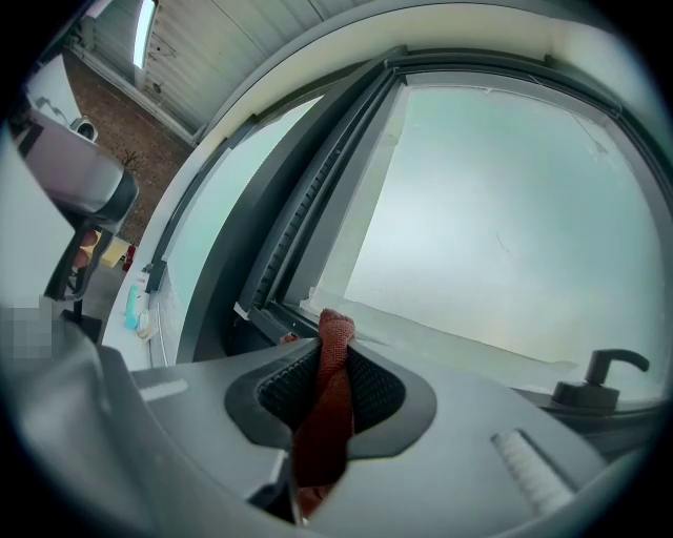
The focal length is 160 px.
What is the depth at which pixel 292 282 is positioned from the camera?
7.67 inches

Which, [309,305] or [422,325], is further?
[309,305]

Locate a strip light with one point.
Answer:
(144, 32)

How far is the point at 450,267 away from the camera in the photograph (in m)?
0.164

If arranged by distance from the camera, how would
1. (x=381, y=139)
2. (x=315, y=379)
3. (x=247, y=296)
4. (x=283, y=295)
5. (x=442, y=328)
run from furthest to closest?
1. (x=381, y=139)
2. (x=283, y=295)
3. (x=247, y=296)
4. (x=442, y=328)
5. (x=315, y=379)

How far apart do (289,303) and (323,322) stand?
103mm

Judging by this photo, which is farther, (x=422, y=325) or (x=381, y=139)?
(x=381, y=139)

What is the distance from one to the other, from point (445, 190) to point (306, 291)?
0.251 m

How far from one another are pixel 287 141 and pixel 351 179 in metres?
0.127

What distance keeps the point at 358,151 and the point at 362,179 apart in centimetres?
4.9

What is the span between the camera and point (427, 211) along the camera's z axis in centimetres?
19.9

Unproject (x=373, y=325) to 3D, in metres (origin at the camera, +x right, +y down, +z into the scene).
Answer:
(0.045, 0.074, 0.182)

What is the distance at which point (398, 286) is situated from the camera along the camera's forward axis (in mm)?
185

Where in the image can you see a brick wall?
[99,115]

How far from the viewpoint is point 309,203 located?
0.659ft

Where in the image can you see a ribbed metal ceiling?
(243, 41)

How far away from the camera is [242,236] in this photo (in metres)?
0.174

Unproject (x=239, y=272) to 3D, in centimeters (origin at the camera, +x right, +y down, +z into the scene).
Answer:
(-11.9, 1.1, 17.7)

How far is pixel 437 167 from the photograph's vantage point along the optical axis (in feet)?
0.696

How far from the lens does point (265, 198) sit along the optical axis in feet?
0.607
